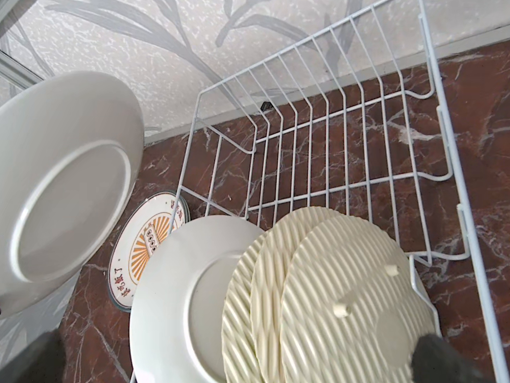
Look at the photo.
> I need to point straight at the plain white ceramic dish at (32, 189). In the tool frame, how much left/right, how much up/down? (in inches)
left: 5.1; down: 1.3
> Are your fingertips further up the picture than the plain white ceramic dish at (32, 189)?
no
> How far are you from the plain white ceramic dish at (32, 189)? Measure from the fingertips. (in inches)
7.1
